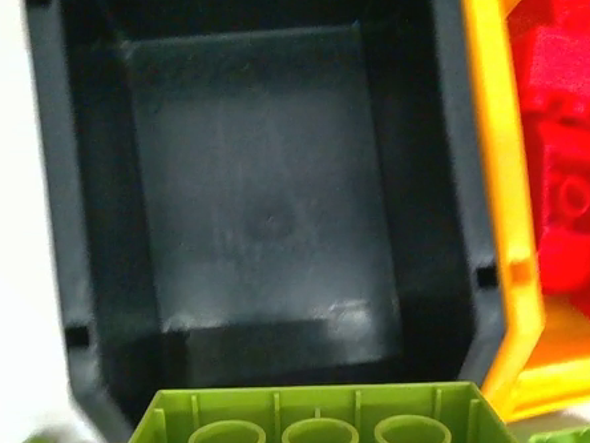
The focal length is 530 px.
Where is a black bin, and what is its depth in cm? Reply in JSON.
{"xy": [270, 217], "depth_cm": 21.7}
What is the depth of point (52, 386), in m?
0.208
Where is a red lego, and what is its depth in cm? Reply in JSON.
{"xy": [577, 0], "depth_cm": 19.2}
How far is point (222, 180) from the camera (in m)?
0.215
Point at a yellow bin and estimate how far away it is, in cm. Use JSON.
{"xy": [557, 362], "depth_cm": 18.6}
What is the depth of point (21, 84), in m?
0.208
